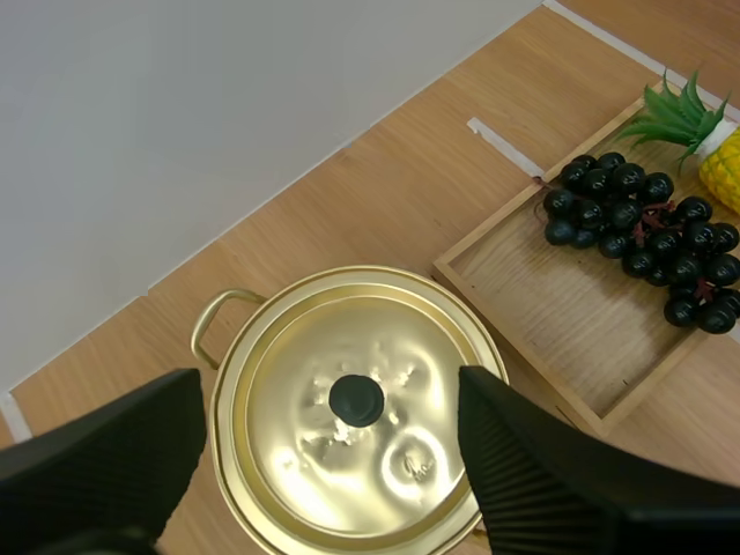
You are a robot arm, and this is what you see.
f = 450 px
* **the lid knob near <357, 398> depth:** 0.230 meters
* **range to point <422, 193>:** 0.389 meters
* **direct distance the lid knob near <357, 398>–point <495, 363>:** 0.083 meters
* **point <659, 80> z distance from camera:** 0.409 meters
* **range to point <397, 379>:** 0.257 meters
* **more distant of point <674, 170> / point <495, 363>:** point <674, 170>
